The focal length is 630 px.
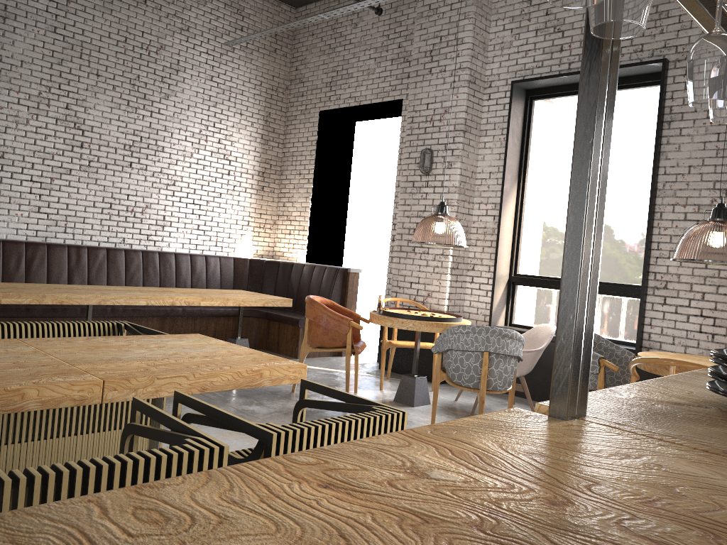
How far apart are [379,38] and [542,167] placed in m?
2.96

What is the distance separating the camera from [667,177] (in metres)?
5.69

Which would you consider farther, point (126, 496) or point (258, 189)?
point (258, 189)

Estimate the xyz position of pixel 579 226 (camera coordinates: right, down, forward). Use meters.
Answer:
(0.40, -0.06, 1.16)

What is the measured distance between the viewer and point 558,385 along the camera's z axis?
117 cm

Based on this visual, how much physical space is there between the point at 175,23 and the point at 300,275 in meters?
3.68

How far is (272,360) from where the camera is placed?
3.08 meters

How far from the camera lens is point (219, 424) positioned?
226 cm

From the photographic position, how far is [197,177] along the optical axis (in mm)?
8619

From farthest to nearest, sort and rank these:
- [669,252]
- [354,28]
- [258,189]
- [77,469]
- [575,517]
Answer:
[258,189]
[354,28]
[669,252]
[77,469]
[575,517]

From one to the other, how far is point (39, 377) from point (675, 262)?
16.9 ft

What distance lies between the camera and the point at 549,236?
6.78 meters

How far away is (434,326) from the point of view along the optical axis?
536cm

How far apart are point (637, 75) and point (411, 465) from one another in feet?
20.6

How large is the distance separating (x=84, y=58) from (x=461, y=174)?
4.64m

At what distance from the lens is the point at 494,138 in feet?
22.9

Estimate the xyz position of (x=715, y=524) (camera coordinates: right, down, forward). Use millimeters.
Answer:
(398, 299, 710)

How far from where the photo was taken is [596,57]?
3.79 feet

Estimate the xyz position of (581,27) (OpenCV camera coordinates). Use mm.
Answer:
(2200, -2350, 6365)

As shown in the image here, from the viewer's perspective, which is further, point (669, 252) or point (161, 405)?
point (669, 252)

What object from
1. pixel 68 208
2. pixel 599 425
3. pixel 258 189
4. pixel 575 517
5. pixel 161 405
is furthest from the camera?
pixel 258 189

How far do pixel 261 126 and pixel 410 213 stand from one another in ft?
10.5

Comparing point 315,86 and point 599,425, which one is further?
point 315,86
